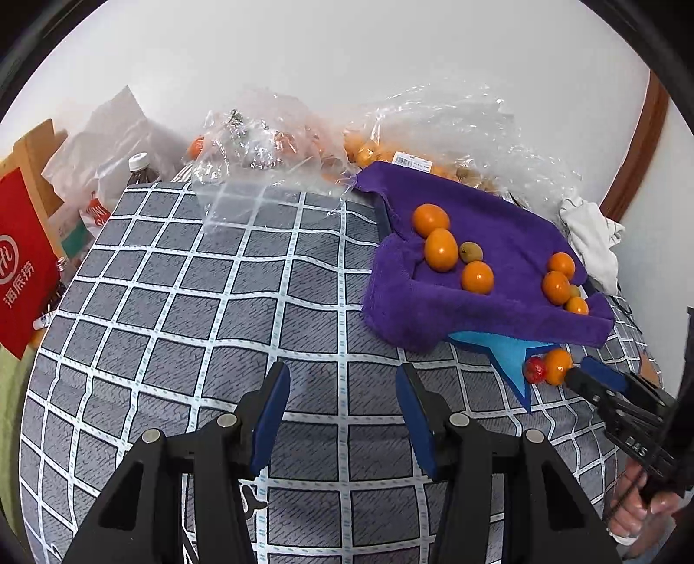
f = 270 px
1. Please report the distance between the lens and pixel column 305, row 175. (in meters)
0.267 m
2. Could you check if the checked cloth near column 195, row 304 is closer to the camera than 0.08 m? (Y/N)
N
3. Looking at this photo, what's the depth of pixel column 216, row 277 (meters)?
0.184 m
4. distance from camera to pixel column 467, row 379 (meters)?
0.171 m
